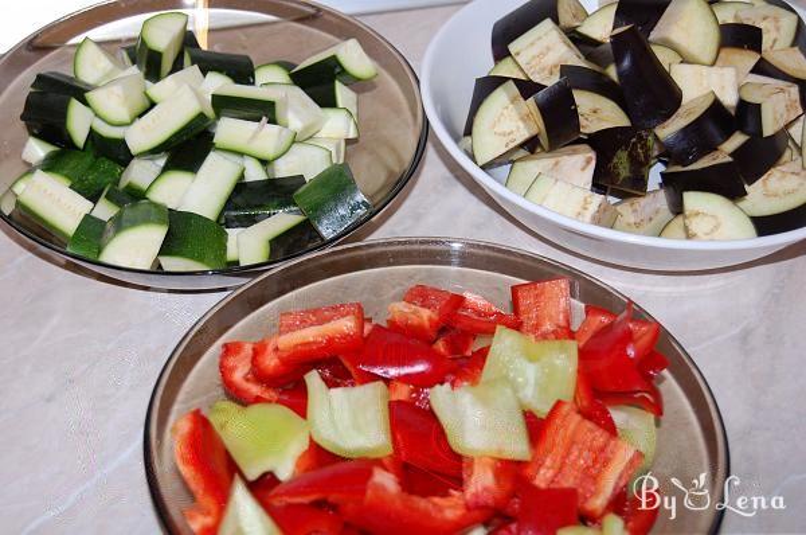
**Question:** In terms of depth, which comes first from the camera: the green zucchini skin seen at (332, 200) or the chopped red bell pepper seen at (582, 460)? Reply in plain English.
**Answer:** Comparing how far the green zucchini skin seen at (332, 200) and the chopped red bell pepper seen at (582, 460) are from the camera, the nearer is the chopped red bell pepper.

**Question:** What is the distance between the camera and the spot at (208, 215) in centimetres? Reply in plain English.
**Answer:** From where the picture was taken, the spot at (208, 215) is about 67.4 cm away.

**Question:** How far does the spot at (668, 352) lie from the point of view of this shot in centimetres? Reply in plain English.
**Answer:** Measured from the camera, the spot at (668, 352) is 58.7 cm away.

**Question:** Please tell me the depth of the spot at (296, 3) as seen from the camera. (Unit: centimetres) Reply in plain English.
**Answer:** Along the camera's viewing axis, the spot at (296, 3) is 79.0 cm out.

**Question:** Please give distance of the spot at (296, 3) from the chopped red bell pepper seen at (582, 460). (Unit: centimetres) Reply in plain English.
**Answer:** The straight-line distance between the spot at (296, 3) and the chopped red bell pepper seen at (582, 460) is 36.6 cm.

